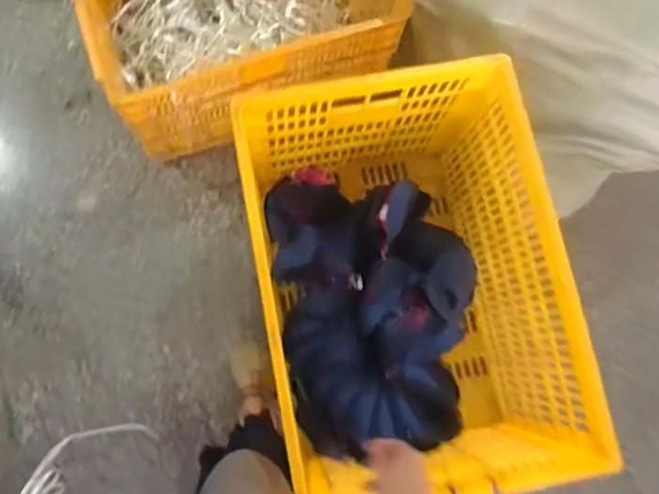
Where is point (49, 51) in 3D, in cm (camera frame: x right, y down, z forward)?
(-70.6, -49.3, 137.5)

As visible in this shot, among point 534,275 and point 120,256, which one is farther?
point 120,256

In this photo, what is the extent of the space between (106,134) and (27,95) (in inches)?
9.10

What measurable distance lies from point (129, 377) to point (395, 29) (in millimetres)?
918

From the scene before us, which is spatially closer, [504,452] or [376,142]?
[504,452]

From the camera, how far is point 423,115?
3.555ft

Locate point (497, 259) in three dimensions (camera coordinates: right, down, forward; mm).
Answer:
(328, 25, 1104)

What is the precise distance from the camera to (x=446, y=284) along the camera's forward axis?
117.6 cm

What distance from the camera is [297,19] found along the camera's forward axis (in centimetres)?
133.1

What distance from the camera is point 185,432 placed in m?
1.155

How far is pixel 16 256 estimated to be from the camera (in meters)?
1.231

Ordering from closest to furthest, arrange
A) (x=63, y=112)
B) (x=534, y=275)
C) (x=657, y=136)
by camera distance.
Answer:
(x=534, y=275) < (x=657, y=136) < (x=63, y=112)

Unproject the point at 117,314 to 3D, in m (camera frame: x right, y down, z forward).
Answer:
(-0.473, 0.151, 1.223)

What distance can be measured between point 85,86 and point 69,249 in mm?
391

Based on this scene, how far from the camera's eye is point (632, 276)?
4.256ft

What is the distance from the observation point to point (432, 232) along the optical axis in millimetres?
1170

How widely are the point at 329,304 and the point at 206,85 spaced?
0.508 metres

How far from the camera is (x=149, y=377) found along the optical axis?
119.9 cm

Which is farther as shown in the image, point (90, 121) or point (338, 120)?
point (90, 121)

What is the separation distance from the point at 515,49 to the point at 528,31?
45 mm

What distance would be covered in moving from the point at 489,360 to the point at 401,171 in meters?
0.465

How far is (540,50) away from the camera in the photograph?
1035 millimetres

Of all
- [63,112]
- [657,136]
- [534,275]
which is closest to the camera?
[534,275]
